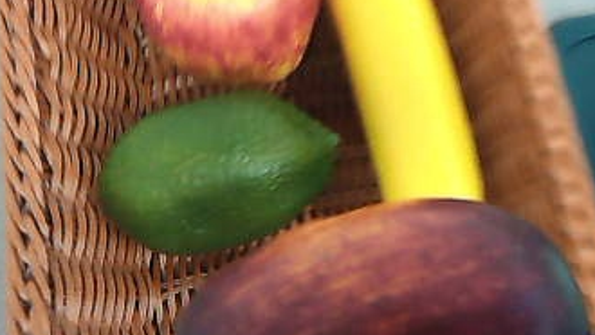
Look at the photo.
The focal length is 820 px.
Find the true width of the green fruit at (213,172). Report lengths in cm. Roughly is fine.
5 cm
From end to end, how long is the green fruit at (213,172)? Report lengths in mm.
86 mm
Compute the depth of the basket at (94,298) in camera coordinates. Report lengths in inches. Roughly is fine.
11 in
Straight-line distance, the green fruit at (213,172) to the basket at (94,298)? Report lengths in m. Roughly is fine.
0.06 m
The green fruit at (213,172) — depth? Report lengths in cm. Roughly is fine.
28 cm
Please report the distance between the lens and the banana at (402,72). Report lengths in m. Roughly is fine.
0.31 m
